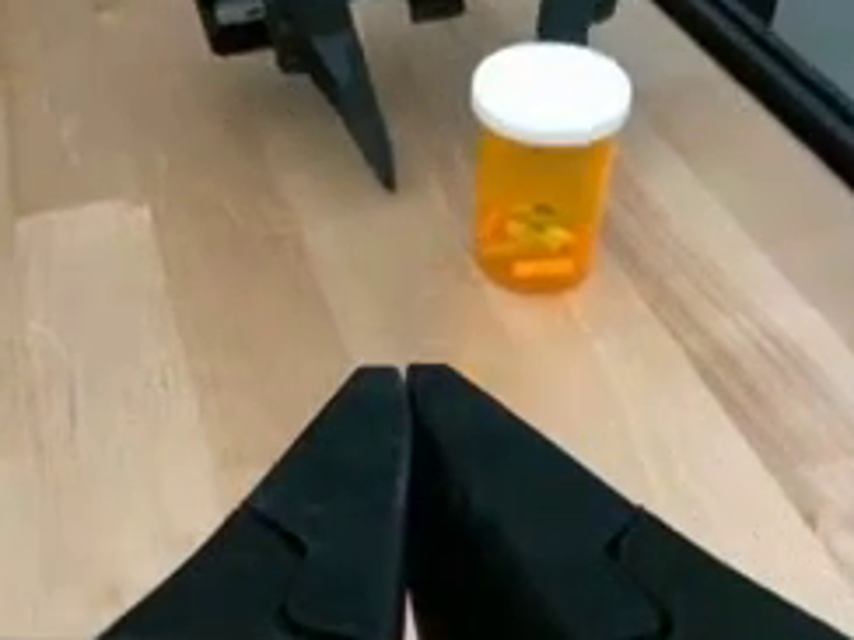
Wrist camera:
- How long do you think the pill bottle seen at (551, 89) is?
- 76mm
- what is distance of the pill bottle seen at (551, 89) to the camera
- 329mm
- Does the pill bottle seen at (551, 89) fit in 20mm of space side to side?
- No
